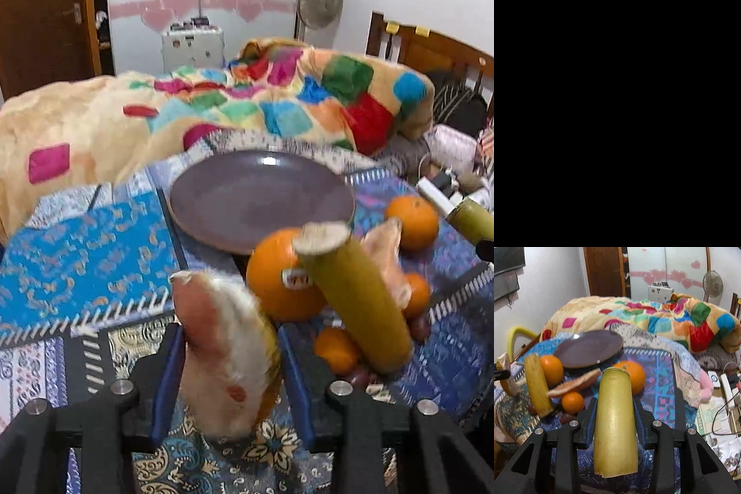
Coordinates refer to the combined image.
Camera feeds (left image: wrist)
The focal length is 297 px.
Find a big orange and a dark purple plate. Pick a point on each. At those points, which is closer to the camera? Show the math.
Big orange: at (275, 284), depth ≈ 18.6 cm
Dark purple plate: at (260, 199), depth ≈ 31.7 cm
Depths: 18.6 < 31.7
Closer: big orange
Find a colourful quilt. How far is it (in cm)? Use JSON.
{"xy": [232, 105], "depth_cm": 61.7}
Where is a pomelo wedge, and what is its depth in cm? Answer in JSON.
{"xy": [228, 356], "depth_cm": 10.5}
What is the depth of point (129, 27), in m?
1.406
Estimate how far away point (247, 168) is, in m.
0.354
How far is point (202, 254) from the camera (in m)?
0.268
